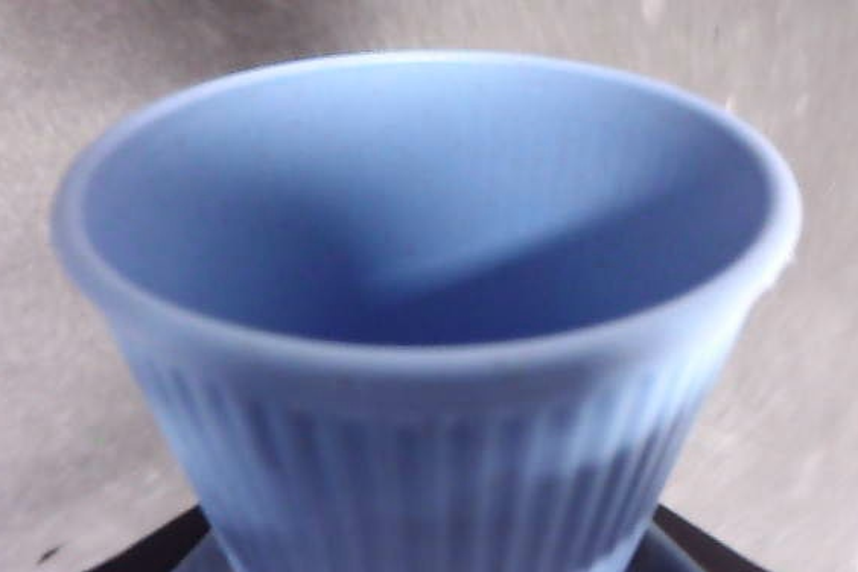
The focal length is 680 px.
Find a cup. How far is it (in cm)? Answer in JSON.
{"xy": [437, 382], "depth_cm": 5.4}
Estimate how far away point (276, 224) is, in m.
0.110
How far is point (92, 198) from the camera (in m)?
0.073
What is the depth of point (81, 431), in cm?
19.9
